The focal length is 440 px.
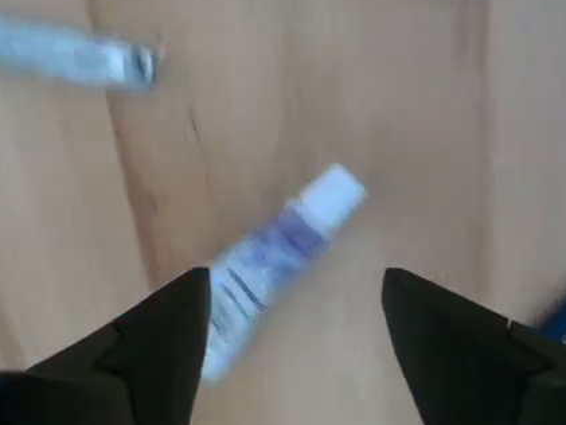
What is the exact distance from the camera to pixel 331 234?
0.174m

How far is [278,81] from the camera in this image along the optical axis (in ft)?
0.524

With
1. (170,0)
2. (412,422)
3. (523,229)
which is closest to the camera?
(170,0)

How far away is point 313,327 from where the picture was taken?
0.184 meters

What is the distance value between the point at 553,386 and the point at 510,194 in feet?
0.425

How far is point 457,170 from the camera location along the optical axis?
168 mm

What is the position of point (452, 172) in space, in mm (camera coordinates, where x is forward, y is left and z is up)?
(168, -64, 15)

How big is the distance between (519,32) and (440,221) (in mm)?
72

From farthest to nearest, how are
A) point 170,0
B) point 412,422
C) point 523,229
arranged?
1. point 412,422
2. point 523,229
3. point 170,0

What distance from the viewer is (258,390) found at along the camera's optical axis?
192mm

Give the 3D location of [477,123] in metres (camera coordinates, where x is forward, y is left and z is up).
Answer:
(0.163, -0.071, 0.033)

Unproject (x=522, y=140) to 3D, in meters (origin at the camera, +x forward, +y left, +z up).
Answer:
(0.165, -0.088, 0.027)

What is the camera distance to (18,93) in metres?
0.160

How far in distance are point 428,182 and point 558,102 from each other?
0.174ft

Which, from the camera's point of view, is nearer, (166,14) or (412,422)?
(166,14)

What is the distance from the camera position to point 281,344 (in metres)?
0.187

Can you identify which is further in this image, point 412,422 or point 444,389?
point 412,422

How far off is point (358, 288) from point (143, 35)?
0.419ft

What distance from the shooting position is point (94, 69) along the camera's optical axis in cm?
15.4

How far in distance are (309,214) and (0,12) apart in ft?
0.448

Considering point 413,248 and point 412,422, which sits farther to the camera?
point 412,422

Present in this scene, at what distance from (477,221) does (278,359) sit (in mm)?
99

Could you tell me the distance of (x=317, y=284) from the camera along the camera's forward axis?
180mm
